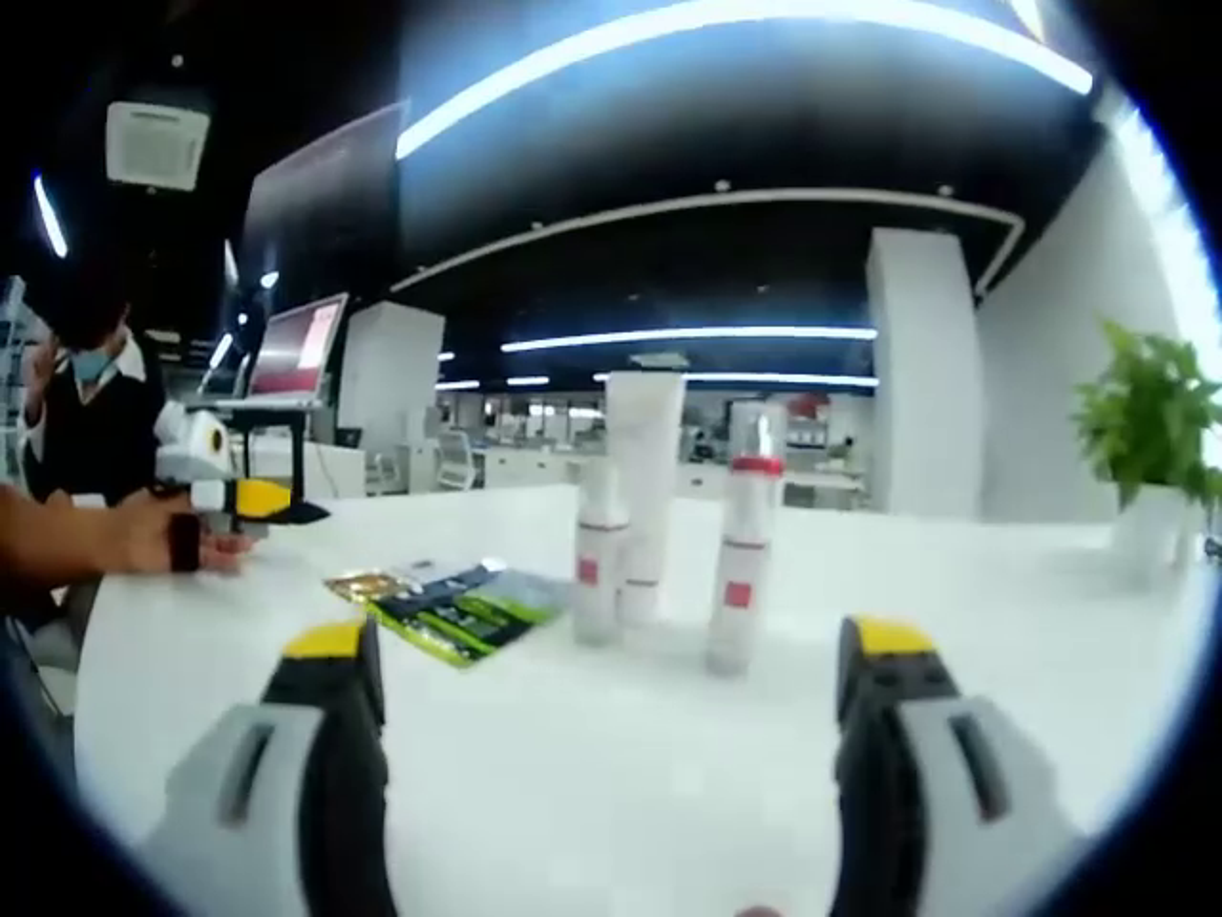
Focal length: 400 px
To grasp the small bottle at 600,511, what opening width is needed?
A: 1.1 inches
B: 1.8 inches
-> A: 1.1 inches
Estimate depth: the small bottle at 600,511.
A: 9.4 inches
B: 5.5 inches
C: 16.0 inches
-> A: 9.4 inches
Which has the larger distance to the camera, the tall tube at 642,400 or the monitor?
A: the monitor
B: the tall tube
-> A: the monitor
